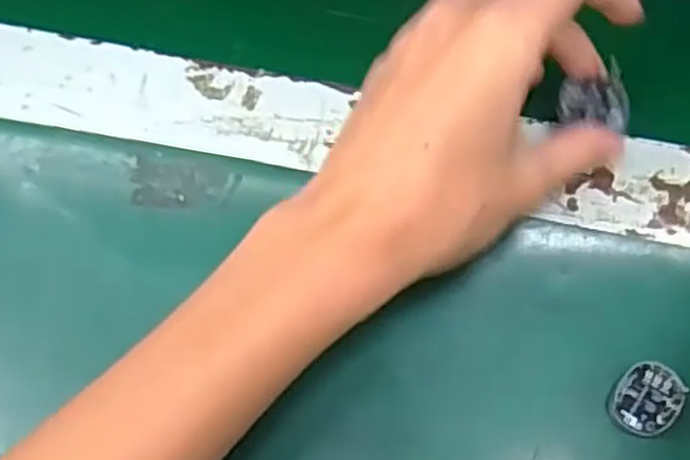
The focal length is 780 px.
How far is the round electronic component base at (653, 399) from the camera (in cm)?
30.7
